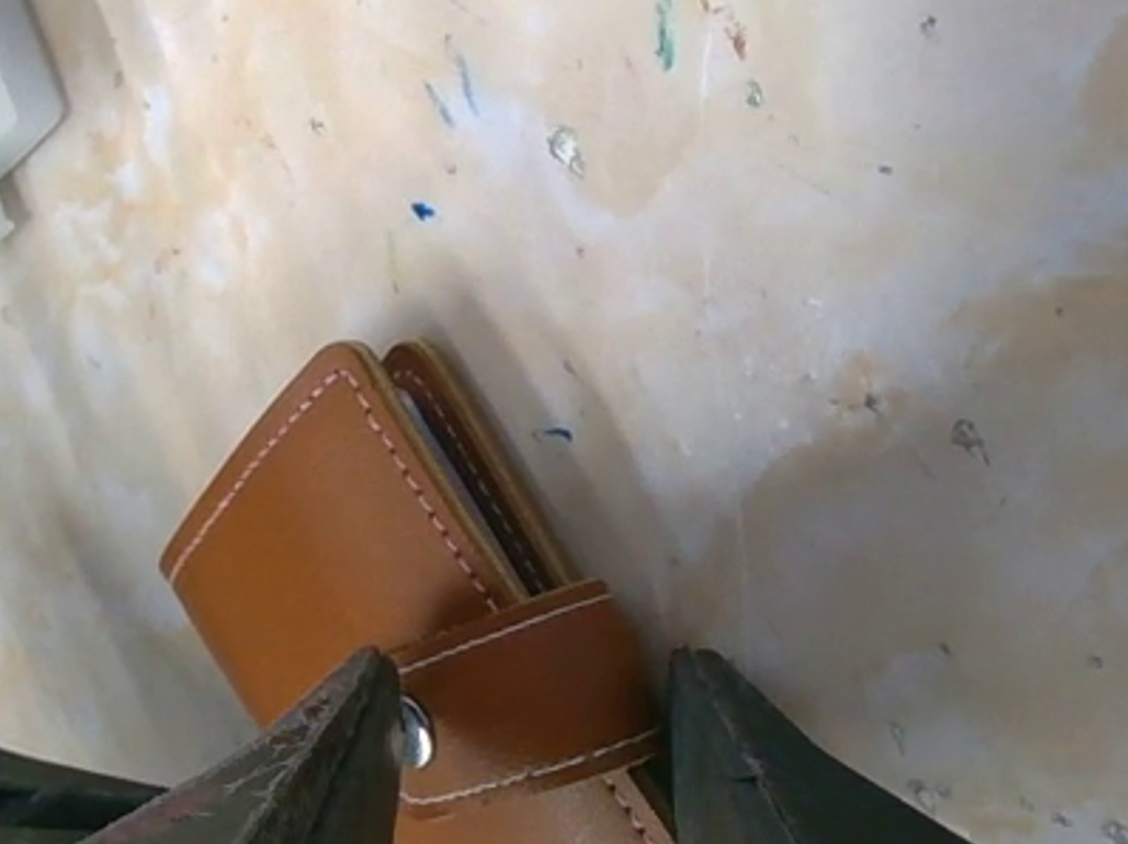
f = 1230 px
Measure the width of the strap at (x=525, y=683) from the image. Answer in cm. 2.9
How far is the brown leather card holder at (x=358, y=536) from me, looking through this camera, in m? 0.162
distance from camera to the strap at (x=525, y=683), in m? 0.149
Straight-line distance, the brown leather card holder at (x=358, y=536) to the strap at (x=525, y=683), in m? 0.031
